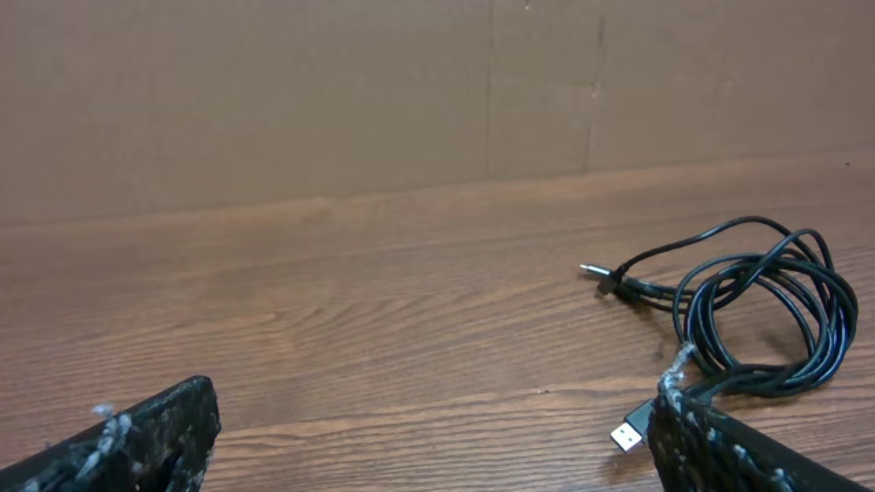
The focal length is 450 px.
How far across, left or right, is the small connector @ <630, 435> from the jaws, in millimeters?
105 mm to the right
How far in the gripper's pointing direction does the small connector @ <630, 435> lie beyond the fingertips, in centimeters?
10.1 cm
